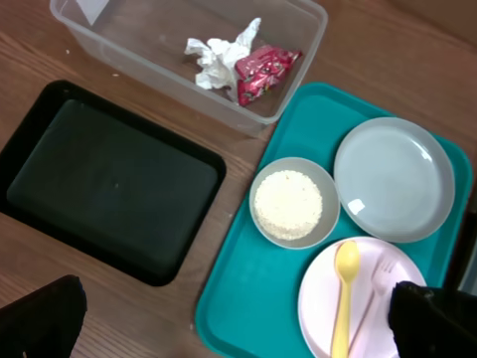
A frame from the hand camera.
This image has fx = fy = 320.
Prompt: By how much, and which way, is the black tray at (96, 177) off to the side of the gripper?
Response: Left by 197 millimeters.

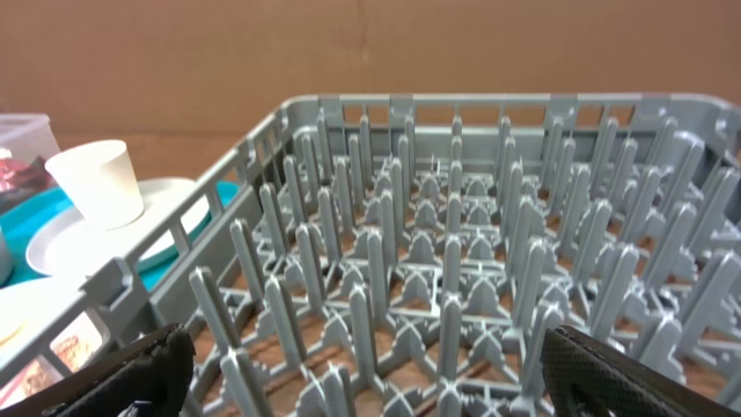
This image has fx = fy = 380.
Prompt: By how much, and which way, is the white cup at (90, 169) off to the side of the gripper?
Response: Left by 292 millimeters.

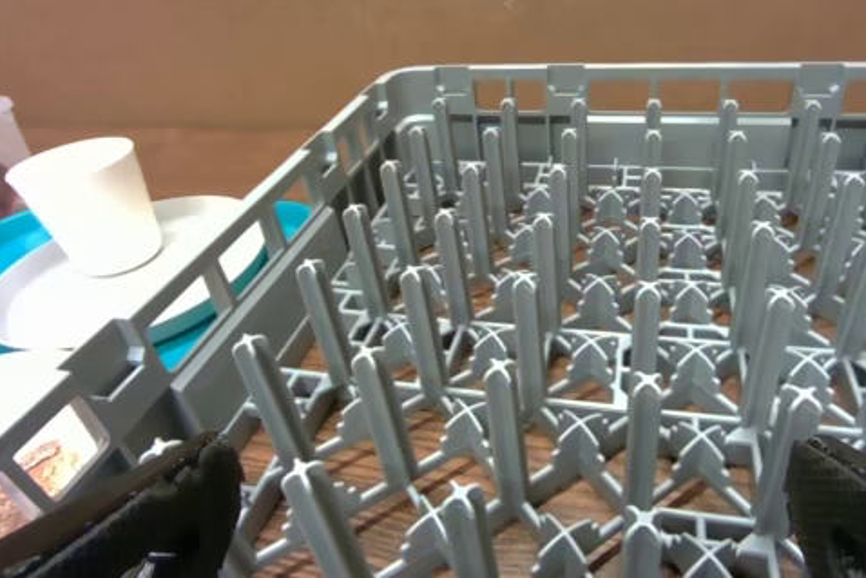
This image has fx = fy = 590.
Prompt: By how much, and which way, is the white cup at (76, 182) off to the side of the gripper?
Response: Left by 292 millimeters.

